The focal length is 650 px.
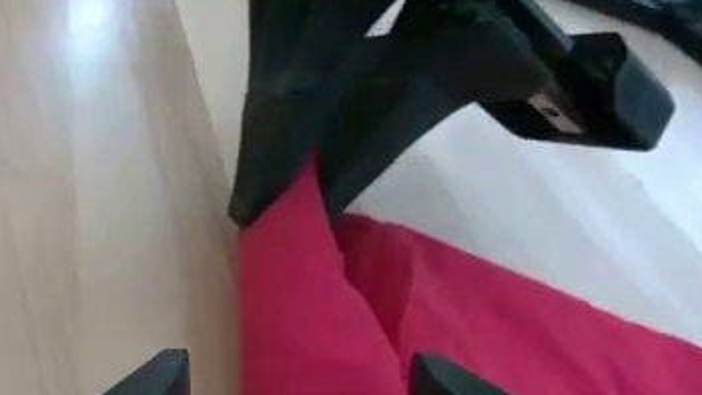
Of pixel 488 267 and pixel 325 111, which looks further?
pixel 488 267

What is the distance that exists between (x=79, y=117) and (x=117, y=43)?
2.01 inches

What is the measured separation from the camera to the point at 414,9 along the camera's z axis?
19.5cm

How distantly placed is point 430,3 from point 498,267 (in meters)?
0.09

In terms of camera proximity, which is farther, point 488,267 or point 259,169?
point 488,267

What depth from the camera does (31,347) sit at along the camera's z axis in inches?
4.87

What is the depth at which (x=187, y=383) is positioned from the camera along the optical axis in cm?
9.2

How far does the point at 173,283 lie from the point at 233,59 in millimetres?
126

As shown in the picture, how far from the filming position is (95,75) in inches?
8.12

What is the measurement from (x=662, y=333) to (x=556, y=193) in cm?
7.9

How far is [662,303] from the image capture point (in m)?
0.27

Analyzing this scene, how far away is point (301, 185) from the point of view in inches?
6.66

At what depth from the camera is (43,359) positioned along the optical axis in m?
0.12

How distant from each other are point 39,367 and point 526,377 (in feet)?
0.44

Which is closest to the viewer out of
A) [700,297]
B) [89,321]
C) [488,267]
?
[89,321]

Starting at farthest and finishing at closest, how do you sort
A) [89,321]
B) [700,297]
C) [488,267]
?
[700,297], [488,267], [89,321]

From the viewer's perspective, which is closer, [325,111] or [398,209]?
[325,111]

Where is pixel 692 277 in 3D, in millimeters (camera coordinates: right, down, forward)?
(143, 35, 301)

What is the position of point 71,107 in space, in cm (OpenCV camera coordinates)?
(-8.4, -2.8, 18.8)

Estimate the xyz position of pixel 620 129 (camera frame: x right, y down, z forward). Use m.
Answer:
(0.080, -0.020, 0.216)

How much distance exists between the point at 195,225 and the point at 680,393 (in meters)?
0.16

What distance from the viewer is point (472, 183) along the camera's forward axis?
10.70 inches

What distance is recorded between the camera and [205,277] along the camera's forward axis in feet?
0.54
